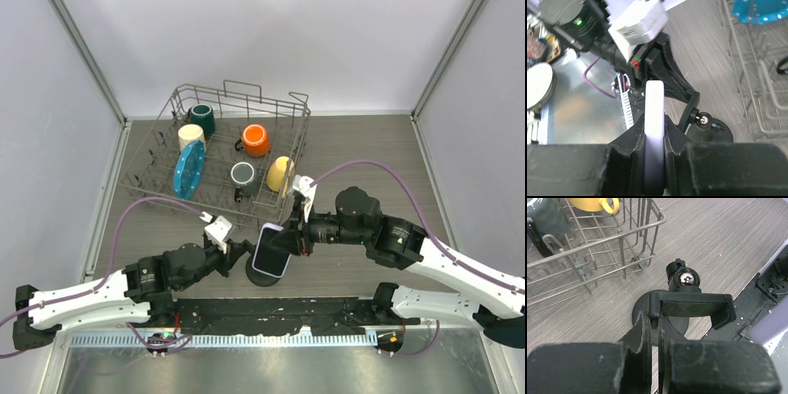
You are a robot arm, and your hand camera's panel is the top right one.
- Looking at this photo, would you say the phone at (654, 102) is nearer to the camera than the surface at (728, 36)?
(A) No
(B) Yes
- (B)
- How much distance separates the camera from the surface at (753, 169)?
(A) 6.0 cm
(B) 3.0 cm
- (B)
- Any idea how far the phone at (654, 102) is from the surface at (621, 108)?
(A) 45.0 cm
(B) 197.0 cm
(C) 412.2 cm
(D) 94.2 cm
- (A)
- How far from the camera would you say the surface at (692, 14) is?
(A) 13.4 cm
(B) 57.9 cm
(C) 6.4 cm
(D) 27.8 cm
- (B)
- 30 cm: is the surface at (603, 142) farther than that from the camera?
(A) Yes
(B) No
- (A)
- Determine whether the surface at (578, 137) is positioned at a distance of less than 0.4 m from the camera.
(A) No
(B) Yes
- (A)
